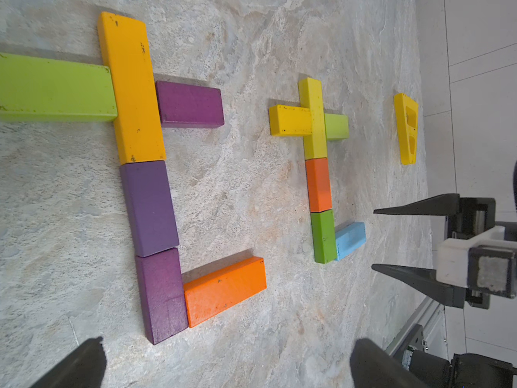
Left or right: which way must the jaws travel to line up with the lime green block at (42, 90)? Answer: For the lime green block at (42, 90), it's left.
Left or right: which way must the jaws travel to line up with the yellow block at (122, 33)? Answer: For the yellow block at (122, 33), it's left.
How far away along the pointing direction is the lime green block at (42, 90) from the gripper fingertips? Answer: 9.0 centimetres along the approach axis.
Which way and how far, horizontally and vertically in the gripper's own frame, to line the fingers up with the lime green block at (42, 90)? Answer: Move 10.2 centimetres left and 7.4 centimetres up.
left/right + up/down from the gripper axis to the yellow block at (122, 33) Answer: It's 7.0 centimetres left and 10.2 centimetres up in the gripper's frame.
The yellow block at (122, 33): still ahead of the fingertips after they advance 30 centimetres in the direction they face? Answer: No.
